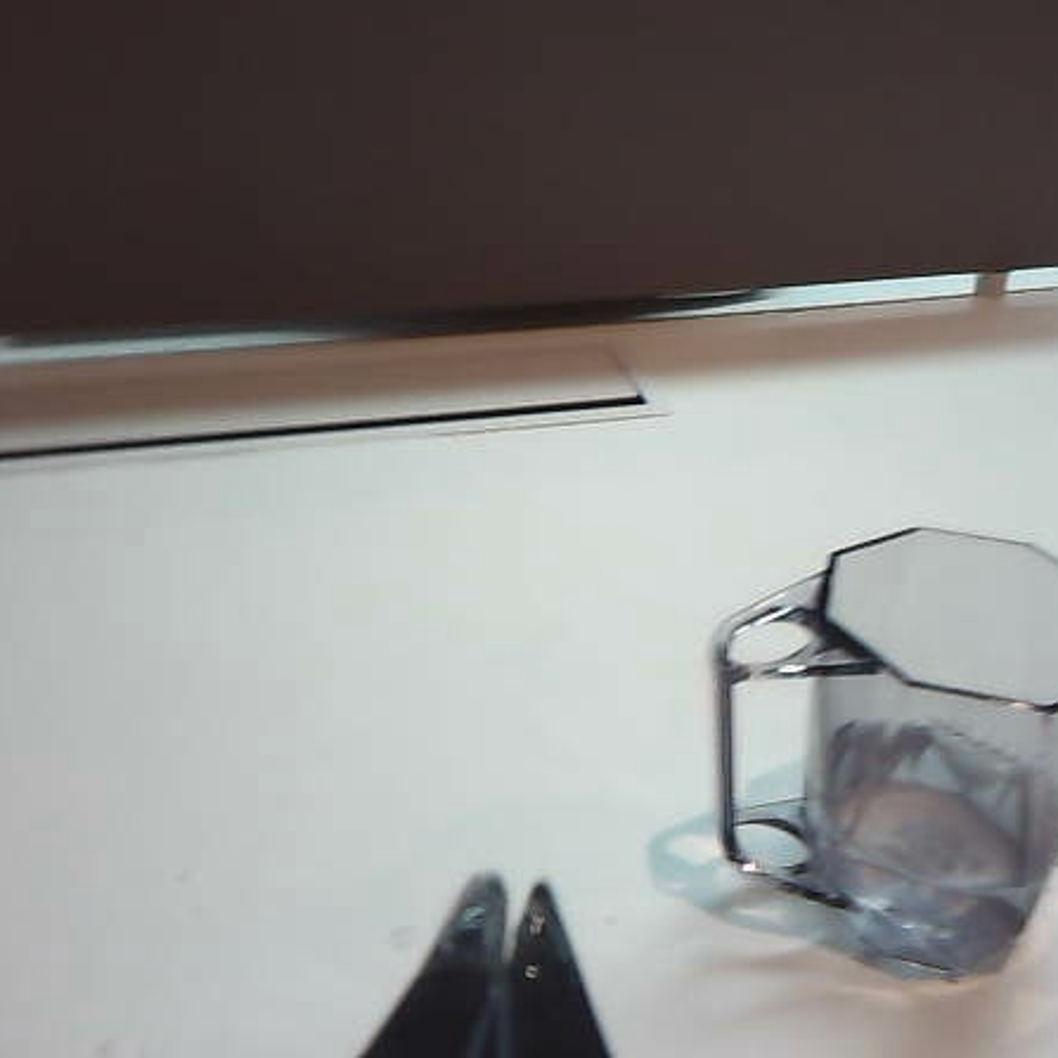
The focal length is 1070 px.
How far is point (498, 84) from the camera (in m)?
0.637
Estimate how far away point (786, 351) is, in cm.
72.2
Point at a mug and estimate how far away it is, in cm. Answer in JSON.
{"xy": [969, 666], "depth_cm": 32.4}
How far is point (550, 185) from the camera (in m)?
0.678
